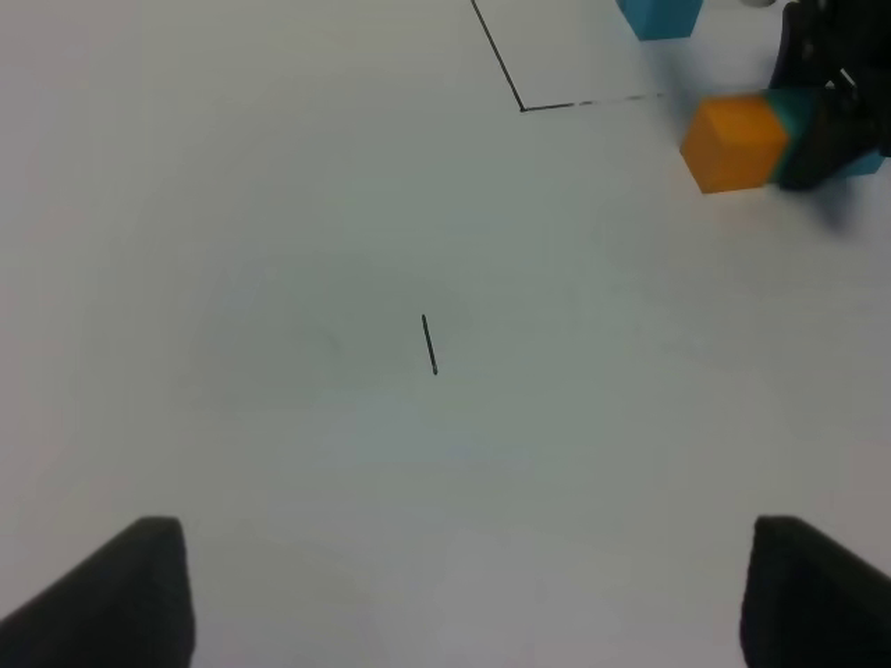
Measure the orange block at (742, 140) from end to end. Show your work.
Physical size ≈ 6.5 cm
Opposite edges: (681, 149), (787, 135)
Apparent size = √((787 − 681)² + (149 − 135)²) = 107 px
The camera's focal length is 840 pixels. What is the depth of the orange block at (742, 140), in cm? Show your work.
Depth = focal length × physical size / apparent size = 840 × 6.5 / 107 = 51.0 cm
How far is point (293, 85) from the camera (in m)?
0.54
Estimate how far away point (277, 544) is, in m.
0.37
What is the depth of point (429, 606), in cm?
35.8
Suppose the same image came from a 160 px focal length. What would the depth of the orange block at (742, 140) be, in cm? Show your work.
Depth = focal length × physical size / apparent size = 160 × 6.5 / 107 = 9.7 cm
